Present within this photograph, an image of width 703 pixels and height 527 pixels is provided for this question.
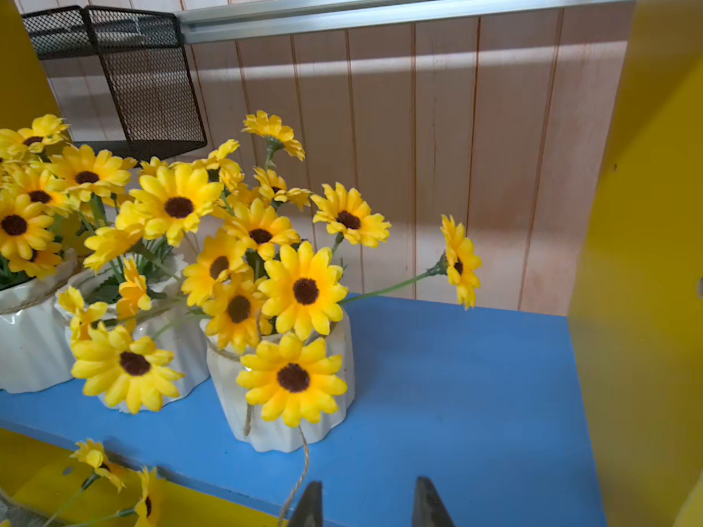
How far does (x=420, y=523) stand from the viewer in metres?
0.082

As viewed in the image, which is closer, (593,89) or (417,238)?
(593,89)

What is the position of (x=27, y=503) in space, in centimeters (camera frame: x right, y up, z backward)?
(-31.3, -21.9, -37.9)

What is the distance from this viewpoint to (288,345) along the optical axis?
149mm

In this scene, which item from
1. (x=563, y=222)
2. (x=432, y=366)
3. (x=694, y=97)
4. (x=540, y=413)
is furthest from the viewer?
(x=563, y=222)

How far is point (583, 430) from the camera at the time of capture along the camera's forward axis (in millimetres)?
226

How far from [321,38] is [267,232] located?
35.6 centimetres

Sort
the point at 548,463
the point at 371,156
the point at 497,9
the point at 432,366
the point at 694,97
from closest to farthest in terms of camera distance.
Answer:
the point at 694,97 → the point at 548,463 → the point at 432,366 → the point at 497,9 → the point at 371,156

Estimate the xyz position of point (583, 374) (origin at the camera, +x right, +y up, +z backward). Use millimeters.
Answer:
(159, -71, -252)

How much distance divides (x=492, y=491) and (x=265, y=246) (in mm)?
172

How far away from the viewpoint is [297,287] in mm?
178

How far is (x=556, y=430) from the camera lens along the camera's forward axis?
228mm

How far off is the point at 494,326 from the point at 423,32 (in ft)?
0.984

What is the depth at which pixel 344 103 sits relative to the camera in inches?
19.07

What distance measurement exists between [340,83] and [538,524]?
450mm

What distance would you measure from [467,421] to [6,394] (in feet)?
1.174

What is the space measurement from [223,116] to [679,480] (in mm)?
585

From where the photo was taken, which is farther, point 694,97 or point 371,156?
point 371,156

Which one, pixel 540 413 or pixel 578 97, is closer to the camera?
pixel 540 413

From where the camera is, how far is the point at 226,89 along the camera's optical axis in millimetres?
539

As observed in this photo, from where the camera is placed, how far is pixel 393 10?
397 millimetres

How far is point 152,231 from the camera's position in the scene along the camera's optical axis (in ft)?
0.546

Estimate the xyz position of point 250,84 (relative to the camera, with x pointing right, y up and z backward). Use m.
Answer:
(-0.131, 0.217, -0.522)
